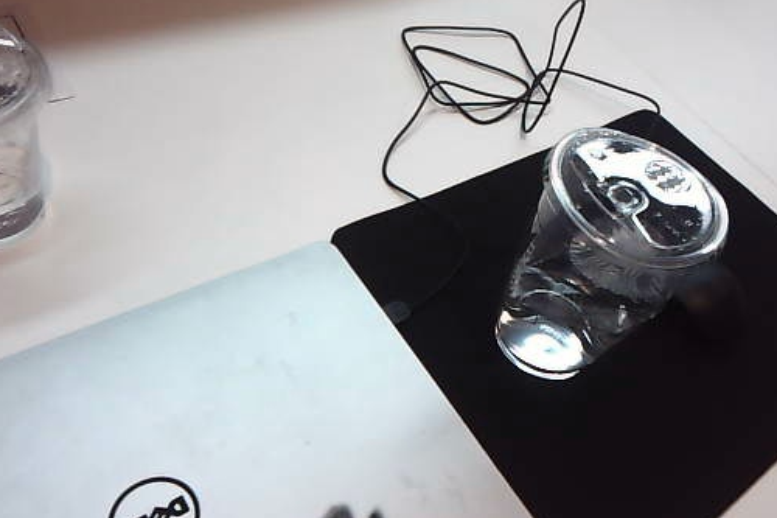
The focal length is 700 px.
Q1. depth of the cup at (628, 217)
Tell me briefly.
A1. Looking through the camera, the cup at (628, 217) is about 0.343 m away.

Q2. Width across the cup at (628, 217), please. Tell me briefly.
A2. Width-wise, the cup at (628, 217) comes in at 0.082 m.

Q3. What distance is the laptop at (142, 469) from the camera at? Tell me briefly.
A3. The laptop at (142, 469) appears at a camera distance of 0.347 m.

